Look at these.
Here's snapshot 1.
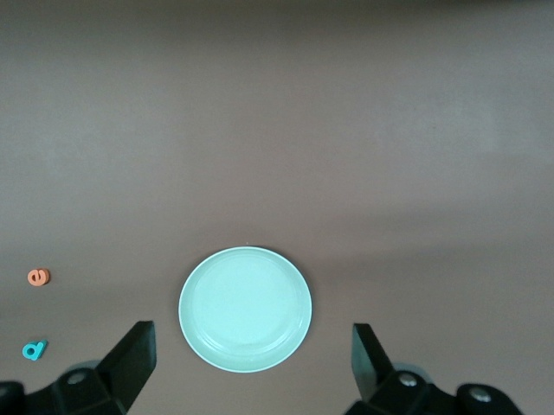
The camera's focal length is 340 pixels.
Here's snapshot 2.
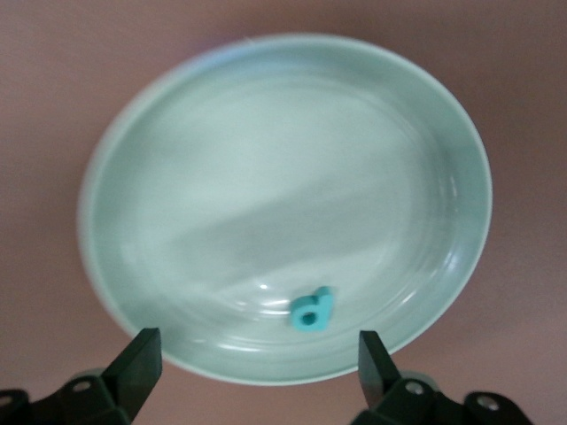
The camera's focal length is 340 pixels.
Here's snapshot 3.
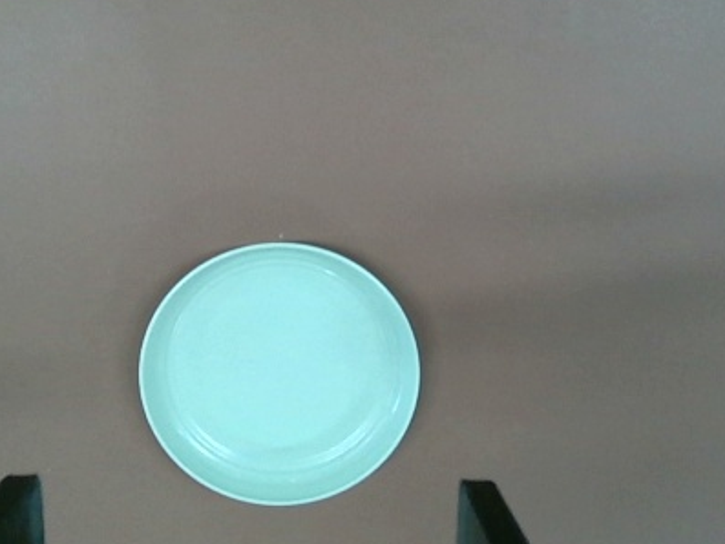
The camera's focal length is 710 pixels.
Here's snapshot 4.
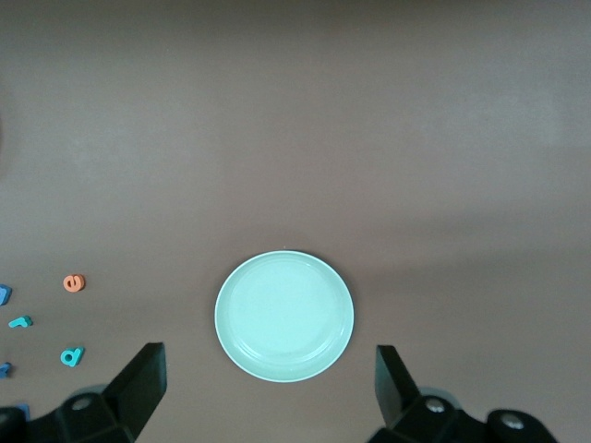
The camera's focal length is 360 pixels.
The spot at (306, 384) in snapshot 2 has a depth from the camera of 26.3 cm.
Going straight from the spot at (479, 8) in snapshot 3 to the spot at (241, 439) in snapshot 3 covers 35.1 cm.
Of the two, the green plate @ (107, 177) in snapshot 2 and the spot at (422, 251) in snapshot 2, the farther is the spot at (422, 251) in snapshot 2.
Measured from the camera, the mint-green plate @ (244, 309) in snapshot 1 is 52.2 cm away.
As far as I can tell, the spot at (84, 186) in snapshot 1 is 48.7 cm from the camera.
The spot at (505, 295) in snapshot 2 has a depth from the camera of 23.7 cm.
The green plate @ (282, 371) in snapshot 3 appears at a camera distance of 52.2 cm.
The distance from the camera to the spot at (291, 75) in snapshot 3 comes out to 47.3 cm.
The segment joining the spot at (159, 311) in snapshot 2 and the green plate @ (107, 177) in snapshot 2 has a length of 8.7 cm.
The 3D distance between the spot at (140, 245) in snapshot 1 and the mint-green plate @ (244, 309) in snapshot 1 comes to 18.5 cm.
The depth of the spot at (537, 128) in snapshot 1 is 52.2 cm.
